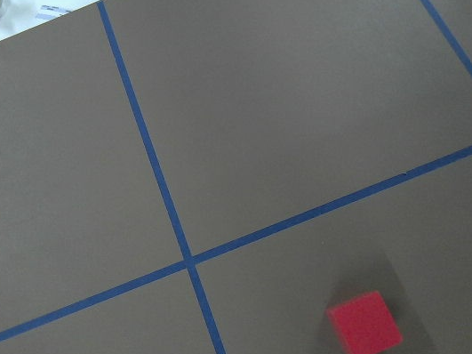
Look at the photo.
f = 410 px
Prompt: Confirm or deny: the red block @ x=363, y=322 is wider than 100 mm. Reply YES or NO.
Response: NO

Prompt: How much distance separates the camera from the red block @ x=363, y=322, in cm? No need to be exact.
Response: About 39 cm from the camera.

